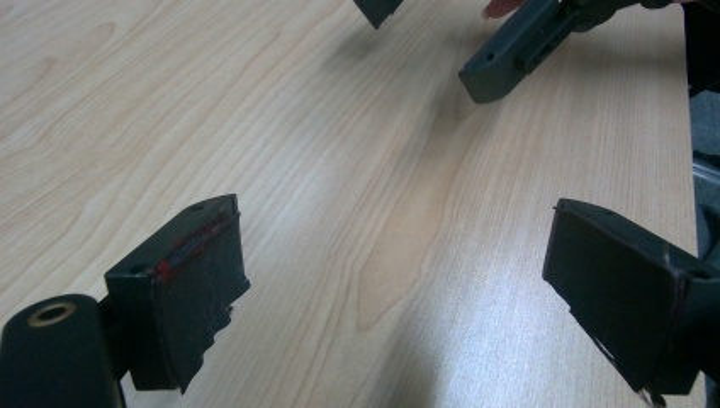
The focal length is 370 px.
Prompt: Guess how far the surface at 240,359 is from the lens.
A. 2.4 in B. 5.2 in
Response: B

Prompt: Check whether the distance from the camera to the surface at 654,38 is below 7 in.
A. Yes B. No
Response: B

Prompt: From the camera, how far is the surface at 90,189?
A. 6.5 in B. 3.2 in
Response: A

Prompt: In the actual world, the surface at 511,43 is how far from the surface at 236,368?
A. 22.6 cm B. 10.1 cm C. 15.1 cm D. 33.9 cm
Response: C

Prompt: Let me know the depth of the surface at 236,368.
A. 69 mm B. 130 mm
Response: B

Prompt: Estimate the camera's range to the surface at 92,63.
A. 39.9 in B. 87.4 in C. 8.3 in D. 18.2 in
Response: C

